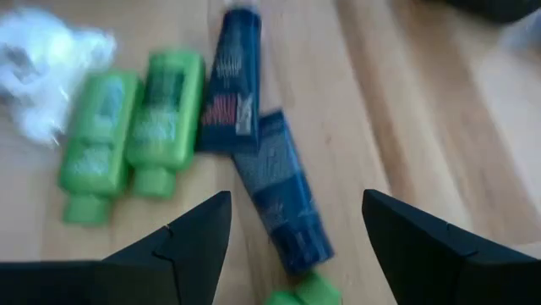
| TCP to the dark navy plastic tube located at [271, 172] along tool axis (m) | 0.05 |
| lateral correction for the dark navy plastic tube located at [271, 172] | left |
